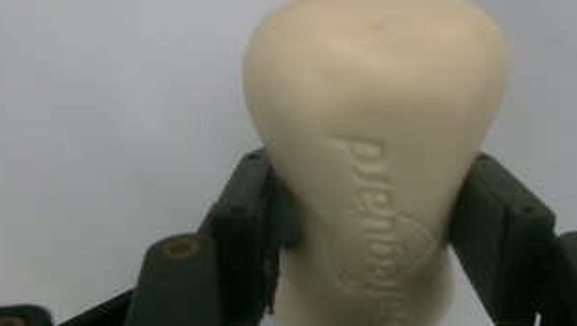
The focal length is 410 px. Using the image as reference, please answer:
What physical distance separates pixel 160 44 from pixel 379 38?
0.109 meters

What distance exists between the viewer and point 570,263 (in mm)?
61

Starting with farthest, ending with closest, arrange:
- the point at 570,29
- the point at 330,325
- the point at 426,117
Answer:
the point at 570,29
the point at 330,325
the point at 426,117

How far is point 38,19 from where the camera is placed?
0.159m

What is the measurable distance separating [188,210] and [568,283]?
0.424 feet

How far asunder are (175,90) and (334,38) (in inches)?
3.88

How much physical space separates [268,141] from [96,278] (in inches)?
4.44

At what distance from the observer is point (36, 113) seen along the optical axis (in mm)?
160

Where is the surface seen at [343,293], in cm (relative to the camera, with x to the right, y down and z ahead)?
(1.3, 2.9, 9.1)

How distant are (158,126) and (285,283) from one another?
3.47 inches

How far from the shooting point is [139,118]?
15.9 centimetres

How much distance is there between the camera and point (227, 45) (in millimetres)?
157

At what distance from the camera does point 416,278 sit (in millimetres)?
88

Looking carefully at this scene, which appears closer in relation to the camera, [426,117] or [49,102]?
[426,117]

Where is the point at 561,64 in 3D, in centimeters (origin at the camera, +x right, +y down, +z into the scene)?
(11.1, -4.0, 15.5)

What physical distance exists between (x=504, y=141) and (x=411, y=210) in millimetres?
98

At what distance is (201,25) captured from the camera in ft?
0.516

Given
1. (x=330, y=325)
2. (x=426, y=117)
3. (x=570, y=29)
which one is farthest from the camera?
(x=570, y=29)

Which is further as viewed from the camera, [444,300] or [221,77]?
[221,77]

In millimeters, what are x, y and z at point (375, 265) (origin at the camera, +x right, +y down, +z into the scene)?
(19, 22, 86)

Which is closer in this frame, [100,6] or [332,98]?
[332,98]

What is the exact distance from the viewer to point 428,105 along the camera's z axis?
0.241ft

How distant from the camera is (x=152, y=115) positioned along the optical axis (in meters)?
0.159
